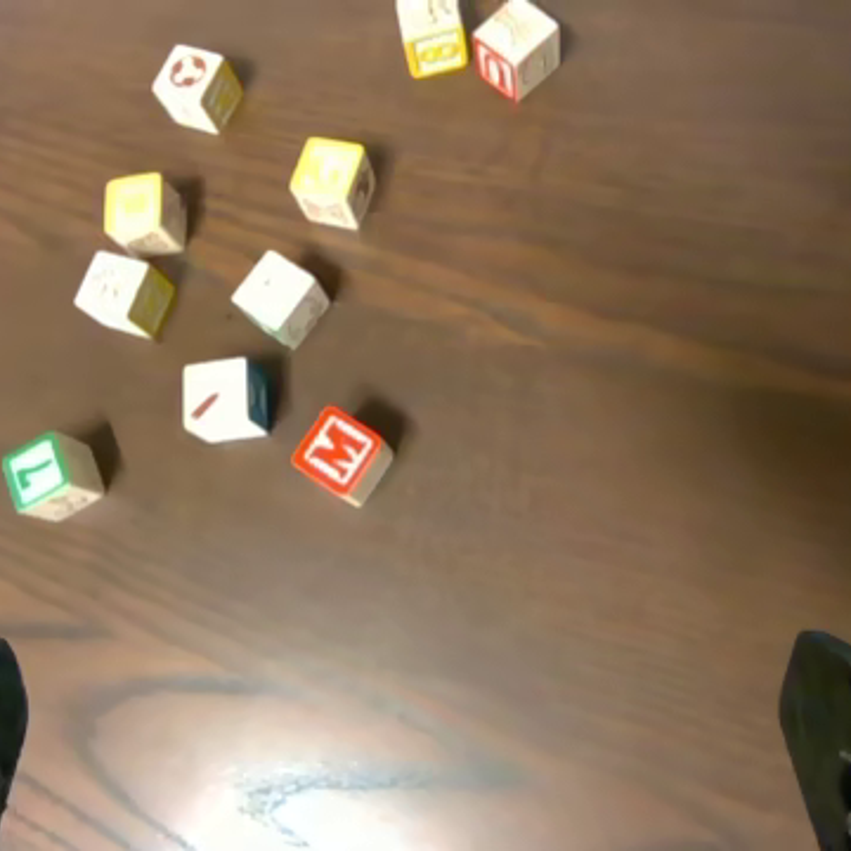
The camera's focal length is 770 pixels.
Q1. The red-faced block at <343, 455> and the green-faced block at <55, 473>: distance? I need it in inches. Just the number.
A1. 5.4

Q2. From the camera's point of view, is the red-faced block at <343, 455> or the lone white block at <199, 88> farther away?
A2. lone white block

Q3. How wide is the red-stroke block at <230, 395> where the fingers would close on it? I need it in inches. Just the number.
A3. 1.6

